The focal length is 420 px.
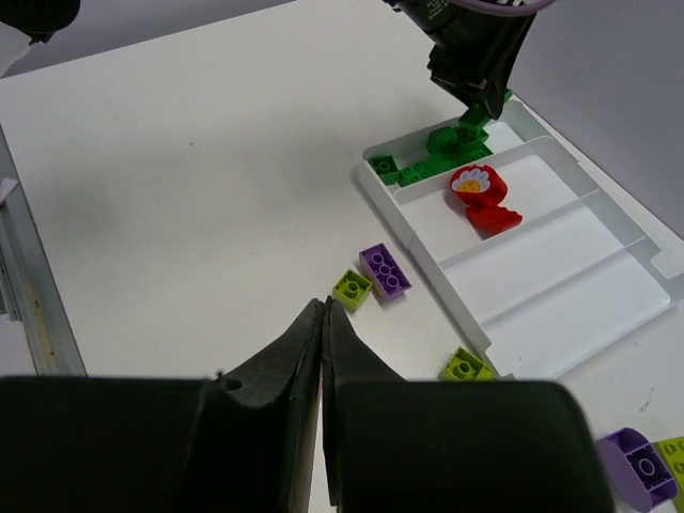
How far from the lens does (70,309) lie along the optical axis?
0.44 meters

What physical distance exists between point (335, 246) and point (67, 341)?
0.990ft

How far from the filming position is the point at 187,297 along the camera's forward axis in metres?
0.46

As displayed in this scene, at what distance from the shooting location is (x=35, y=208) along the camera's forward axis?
1.639 ft

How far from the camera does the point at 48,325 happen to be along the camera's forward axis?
0.43m

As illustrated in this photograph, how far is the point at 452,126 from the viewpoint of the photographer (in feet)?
1.90

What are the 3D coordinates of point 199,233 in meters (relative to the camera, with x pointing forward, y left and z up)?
(0.499, 0.171, 0.035)

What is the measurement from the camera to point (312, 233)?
1.675ft

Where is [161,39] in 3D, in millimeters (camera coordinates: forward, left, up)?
(683, 298, 369)

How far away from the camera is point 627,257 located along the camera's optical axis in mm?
524

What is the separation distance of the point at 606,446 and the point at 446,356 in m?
0.16

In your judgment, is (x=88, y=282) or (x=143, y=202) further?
(x=143, y=202)

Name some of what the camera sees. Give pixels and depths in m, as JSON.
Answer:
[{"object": "yellow-green brick", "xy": [352, 286], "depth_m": 0.464}, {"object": "purple brick", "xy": [384, 269], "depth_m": 0.474}]

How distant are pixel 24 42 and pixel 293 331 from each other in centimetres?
34.0

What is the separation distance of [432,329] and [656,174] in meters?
0.38

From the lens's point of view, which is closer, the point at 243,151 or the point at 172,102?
the point at 243,151

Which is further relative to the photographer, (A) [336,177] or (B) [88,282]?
(A) [336,177]

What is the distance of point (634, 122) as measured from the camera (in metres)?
0.54
